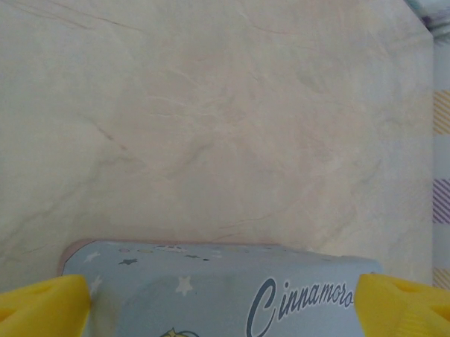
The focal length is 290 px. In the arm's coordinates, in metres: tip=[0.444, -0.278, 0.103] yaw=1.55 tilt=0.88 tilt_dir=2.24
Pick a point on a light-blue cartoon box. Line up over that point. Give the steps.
Light-blue cartoon box: at (186, 300)
Going straight down, the gripper lands at: (218, 289)
Error right in the image ≈ -0.012 m
Error up in the image ≈ -0.001 m
Image right, in the arm's axes = (cos(yaw), sin(yaw)) = (cos(1.55), sin(1.55)) = (0.021, 1.000)
Image up, in the arm's axes = (-sin(yaw), cos(yaw)) = (-1.000, 0.021)
Move = error right × image right + error up × image up = -0.012 × (0.021, 1.000) + (-0.001) × (-1.000, 0.021) = (0.001, -0.012) m
New position = tip + move = (0.444, -0.278) + (0.001, -0.012) = (0.445, -0.290) m
Length of the move = √(0.001² + (-0.012)²) = 0.012 m
Lined up already (within 0.02 m)? 0.012 < 0.02, so yes
